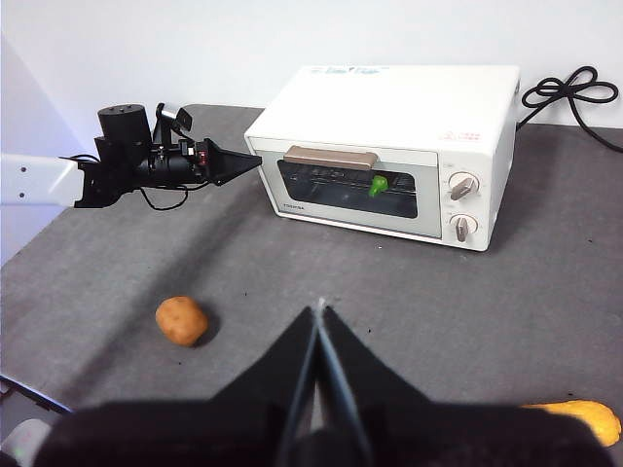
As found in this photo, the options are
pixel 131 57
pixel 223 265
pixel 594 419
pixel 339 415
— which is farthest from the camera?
pixel 131 57

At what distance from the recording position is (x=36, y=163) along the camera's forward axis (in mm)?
522

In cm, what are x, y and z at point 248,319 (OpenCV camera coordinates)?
(-10.8, 13.4, 67.2)

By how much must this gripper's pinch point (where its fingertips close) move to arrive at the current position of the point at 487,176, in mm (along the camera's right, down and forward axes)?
(203, -97, 413)

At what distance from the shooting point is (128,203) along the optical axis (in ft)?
3.11

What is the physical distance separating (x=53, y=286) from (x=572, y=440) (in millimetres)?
927

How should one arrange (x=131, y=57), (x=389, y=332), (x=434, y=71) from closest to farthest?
(x=389, y=332), (x=434, y=71), (x=131, y=57)

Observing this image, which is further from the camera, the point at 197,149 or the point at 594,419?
the point at 197,149

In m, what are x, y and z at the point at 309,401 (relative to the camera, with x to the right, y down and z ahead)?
(-0.003, 0.043, 0.112)

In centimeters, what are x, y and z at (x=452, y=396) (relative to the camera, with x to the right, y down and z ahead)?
(16.0, 19.9, 53.1)

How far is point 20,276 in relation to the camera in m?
0.85

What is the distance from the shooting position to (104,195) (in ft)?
1.94

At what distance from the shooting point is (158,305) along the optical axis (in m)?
0.73

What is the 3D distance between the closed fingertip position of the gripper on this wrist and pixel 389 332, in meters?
0.51

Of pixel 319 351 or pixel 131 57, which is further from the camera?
pixel 131 57

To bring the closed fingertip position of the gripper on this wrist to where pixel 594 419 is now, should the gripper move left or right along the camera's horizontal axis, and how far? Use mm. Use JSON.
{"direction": "right", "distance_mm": 279}

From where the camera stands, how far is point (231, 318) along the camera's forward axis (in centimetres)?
68.0

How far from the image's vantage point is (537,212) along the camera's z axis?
69.7 cm

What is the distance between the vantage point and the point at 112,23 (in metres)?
1.13

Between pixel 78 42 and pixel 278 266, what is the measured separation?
38.85 inches

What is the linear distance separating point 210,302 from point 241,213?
8.01 inches

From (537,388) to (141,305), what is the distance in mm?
599

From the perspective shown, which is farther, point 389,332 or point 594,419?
point 389,332

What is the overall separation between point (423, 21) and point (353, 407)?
0.86 metres

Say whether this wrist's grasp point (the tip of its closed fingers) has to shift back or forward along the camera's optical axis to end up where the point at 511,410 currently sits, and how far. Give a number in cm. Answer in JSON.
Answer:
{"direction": "back", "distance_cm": 6.5}

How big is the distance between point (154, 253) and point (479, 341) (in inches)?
22.93

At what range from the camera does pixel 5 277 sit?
0.86 meters
